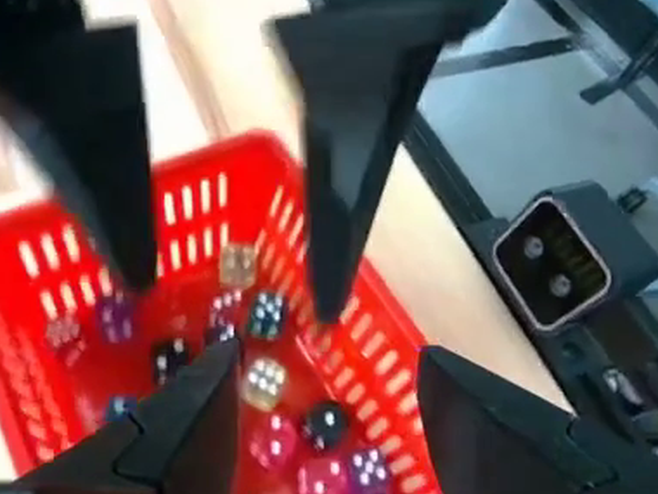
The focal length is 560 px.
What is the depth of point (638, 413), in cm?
22.0
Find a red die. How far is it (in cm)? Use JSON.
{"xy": [272, 442], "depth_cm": 19.5}
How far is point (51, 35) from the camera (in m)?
0.130
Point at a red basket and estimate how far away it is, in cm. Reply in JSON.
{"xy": [26, 273], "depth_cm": 18.4}
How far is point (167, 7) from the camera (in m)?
0.318
